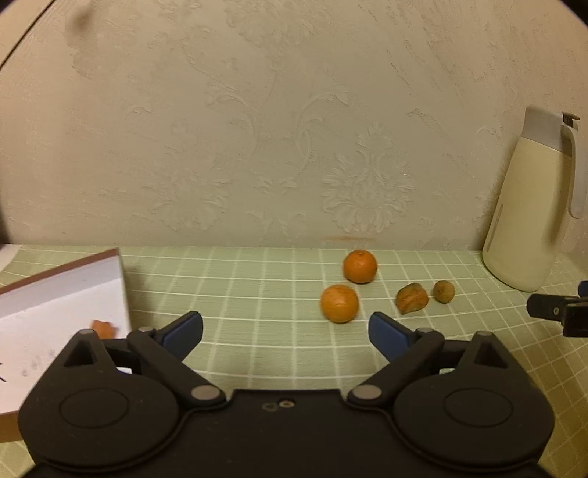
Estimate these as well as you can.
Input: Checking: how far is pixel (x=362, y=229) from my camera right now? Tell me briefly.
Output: Roughly 409 mm from the viewpoint.
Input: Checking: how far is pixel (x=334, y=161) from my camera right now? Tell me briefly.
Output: Roughly 359 mm from the viewpoint.
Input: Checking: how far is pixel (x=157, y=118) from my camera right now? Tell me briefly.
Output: Roughly 321 mm from the viewpoint.
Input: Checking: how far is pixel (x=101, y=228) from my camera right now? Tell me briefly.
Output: Roughly 403 mm from the viewpoint.
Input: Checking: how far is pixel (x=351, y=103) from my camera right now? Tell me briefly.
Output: Roughly 318 mm from the viewpoint.
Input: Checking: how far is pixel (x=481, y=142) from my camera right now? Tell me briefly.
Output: Roughly 329 mm from the viewpoint.
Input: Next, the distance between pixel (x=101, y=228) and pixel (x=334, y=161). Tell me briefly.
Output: Just about 405 mm.
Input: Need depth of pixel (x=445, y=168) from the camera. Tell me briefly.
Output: About 357 mm from the camera.
